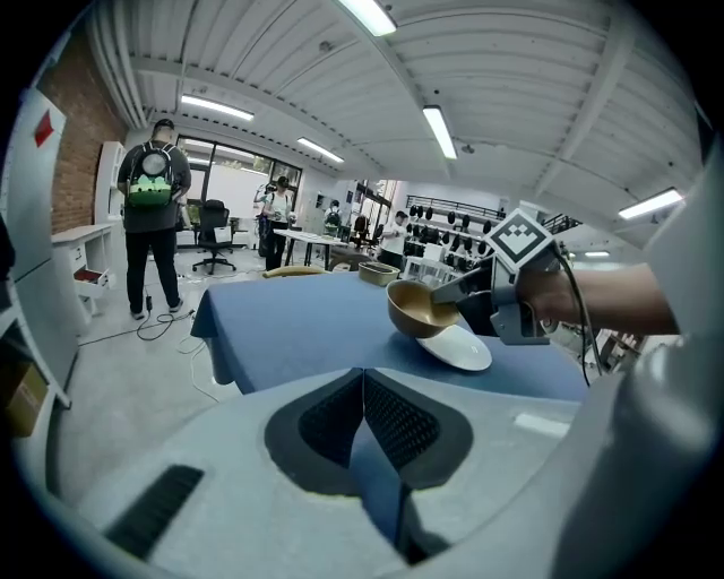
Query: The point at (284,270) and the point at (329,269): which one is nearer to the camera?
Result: The point at (284,270).
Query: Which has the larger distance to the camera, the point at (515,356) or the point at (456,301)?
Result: The point at (515,356).
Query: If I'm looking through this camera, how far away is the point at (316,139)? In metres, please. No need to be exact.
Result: Around 3.1m.
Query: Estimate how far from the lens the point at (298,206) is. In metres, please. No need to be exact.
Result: Around 4.6m.
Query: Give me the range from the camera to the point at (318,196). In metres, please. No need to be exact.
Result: Around 4.7m.
